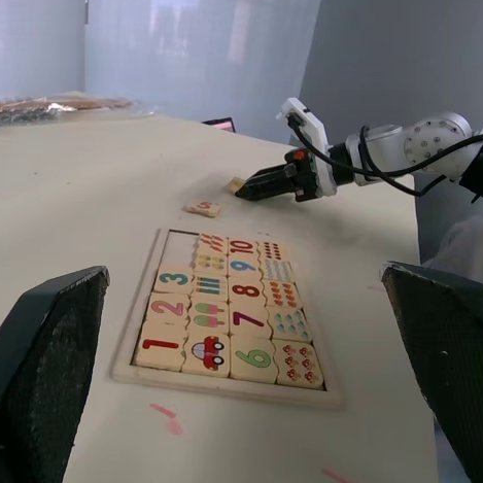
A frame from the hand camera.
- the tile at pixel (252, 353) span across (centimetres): 2.6
